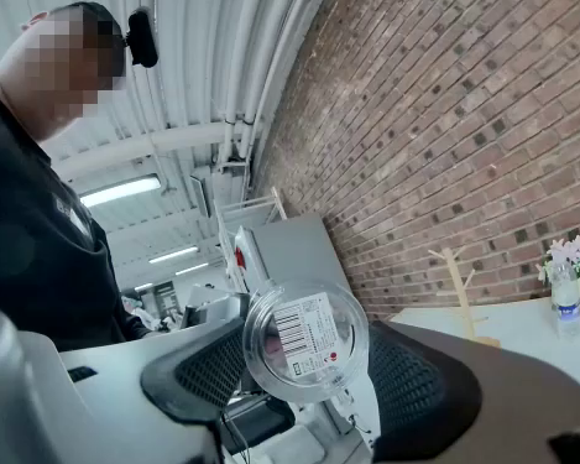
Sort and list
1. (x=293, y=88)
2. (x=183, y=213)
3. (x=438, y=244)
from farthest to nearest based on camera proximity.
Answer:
1. (x=183, y=213)
2. (x=293, y=88)
3. (x=438, y=244)

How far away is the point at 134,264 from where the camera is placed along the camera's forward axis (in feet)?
10.811

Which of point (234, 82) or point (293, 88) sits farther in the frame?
point (293, 88)

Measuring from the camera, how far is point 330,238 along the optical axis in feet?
4.442

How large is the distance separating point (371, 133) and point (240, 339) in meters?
0.976

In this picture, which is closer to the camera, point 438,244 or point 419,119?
point 419,119

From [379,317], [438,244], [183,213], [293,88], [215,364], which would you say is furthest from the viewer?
[183,213]

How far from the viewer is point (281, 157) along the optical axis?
5.586 ft

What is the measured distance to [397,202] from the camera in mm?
781

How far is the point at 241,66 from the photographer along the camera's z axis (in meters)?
1.030

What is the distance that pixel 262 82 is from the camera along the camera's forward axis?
46.66 inches

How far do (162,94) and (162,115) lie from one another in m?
0.225

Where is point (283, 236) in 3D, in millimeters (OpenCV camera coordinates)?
(-38, 30, 1130)

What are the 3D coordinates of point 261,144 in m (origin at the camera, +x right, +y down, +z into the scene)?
(-0.345, -1.030, 2.071)

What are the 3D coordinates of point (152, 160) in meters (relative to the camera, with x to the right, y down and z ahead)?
(-1.661, -0.844, 1.910)

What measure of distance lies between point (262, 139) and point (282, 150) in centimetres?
51.8

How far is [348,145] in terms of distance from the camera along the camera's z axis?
0.953m

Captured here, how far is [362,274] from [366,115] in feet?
3.032

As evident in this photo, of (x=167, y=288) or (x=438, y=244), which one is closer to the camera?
(x=438, y=244)

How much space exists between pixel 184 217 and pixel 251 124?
250.8 cm

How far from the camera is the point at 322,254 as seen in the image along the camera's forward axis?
118.9 cm

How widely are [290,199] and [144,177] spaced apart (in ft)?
5.075

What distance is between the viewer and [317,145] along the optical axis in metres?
1.191
